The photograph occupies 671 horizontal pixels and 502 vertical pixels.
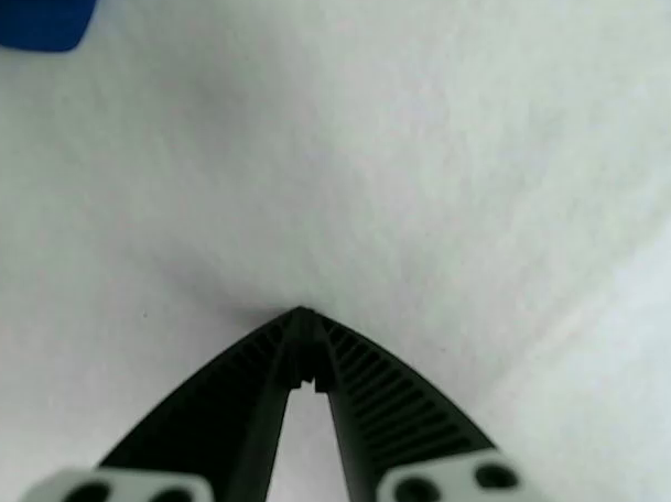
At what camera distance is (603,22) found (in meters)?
0.093

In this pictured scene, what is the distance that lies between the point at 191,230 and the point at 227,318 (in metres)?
0.023

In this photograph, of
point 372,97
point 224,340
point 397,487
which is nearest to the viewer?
point 397,487

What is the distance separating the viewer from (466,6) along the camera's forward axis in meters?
0.092

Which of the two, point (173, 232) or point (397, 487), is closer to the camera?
point (397, 487)

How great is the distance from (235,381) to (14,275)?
60mm

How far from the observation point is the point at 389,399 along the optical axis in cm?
9.5

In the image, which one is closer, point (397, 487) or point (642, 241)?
point (397, 487)

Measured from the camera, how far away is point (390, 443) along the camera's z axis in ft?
0.279

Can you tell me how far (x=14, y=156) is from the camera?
106 mm

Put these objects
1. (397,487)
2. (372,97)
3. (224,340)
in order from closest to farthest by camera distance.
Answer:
(397,487) < (372,97) < (224,340)

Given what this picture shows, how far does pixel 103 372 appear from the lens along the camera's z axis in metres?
0.125

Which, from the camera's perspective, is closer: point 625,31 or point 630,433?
point 625,31

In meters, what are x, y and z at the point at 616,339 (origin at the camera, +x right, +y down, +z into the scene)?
(0.066, 0.021, 0.117)

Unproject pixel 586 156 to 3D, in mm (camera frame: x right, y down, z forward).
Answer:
(51, -19, 102)

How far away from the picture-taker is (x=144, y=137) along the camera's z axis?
103mm

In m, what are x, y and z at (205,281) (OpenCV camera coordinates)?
(-0.030, 0.007, 0.114)

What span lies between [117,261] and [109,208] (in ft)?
0.041

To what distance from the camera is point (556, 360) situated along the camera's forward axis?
12.0 cm

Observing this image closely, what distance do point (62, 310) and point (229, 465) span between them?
0.064 meters

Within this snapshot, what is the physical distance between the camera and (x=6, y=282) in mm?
116

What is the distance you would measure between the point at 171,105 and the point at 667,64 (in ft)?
0.317
